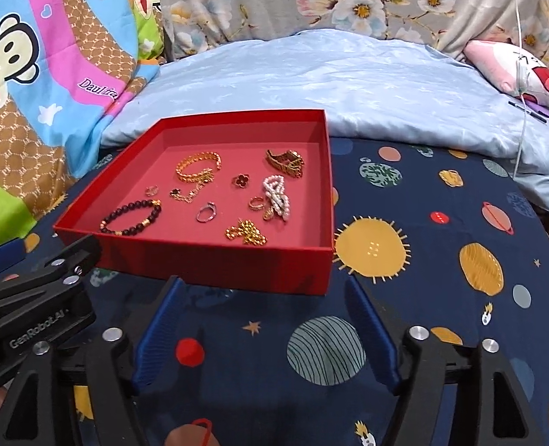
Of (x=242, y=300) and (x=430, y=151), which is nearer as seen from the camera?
(x=242, y=300)

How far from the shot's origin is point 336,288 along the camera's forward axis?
0.188 meters

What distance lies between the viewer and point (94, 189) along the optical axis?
0.239 meters

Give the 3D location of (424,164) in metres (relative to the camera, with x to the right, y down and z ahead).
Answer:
(0.195, -0.074, 0.306)

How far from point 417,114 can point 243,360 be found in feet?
1.304

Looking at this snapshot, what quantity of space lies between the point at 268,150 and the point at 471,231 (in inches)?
9.80

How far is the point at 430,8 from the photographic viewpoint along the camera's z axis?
0.657 meters

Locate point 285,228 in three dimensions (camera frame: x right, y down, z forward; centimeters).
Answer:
(1.0, 0.5, 23.8)

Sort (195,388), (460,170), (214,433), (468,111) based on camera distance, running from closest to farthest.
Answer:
(214,433) < (195,388) < (460,170) < (468,111)

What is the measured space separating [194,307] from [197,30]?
1.173m

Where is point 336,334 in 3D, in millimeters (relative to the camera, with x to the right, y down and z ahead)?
(41, 73, 162)

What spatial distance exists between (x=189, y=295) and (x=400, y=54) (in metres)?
0.973

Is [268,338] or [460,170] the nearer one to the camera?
[268,338]

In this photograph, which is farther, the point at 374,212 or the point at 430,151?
the point at 430,151

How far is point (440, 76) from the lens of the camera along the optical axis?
1.959 ft

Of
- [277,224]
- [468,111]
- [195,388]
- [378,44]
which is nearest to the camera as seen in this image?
[195,388]

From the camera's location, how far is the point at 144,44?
70.3 centimetres

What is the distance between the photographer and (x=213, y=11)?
830mm

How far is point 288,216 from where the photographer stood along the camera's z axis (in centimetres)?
24.5

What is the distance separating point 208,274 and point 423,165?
0.941ft

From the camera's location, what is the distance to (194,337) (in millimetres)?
166

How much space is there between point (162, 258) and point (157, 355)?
0.376 feet

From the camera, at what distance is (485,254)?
19.2 centimetres
